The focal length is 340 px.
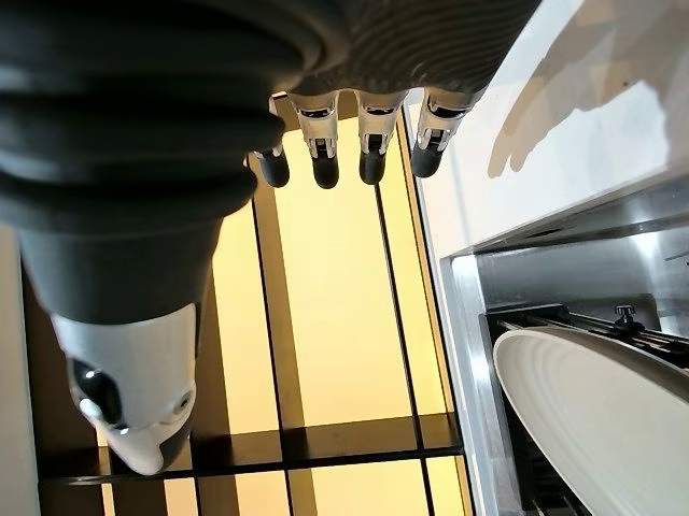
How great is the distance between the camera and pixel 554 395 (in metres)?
0.244

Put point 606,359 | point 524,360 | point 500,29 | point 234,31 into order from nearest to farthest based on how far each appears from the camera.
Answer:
1. point 234,31
2. point 500,29
3. point 606,359
4. point 524,360

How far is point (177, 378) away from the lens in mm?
75

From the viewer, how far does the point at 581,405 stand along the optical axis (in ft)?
0.735

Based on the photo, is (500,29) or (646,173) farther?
(646,173)

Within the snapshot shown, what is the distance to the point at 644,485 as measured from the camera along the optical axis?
0.203 meters

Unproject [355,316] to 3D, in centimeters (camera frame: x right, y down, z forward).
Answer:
(6.0, 9.2, 73.9)

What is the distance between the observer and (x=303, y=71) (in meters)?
0.061

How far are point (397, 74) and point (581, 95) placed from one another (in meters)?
0.085

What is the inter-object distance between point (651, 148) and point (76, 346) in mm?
150

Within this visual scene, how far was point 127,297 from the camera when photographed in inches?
2.37

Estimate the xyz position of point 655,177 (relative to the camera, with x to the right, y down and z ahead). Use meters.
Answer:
(0.093, -0.028, 0.096)

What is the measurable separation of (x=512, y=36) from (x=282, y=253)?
0.698m

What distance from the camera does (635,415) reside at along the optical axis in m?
0.181

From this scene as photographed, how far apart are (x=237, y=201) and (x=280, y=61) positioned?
2.4 cm

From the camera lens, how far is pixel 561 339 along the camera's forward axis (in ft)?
0.543

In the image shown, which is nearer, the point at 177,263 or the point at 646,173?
the point at 177,263
